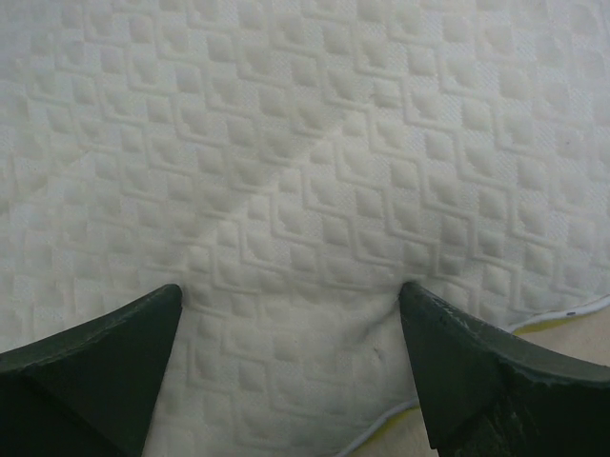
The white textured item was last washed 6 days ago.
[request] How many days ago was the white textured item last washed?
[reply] It was last washed 6 days ago.
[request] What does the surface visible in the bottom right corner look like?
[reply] It is a plain, beige surface.
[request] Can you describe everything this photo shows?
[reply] A white, padded-looking item with a raised repeating pattern fills most of the view, with soft creases running across it. Two dark gripper fingers reach in from the bottom left and bottom right. Near the lower right, a pale edge with a yellowish strip borders a plain beige area.
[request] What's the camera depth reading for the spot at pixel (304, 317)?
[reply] 134 mm.
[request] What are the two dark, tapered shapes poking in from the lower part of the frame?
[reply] They are the fingers of the gripper.
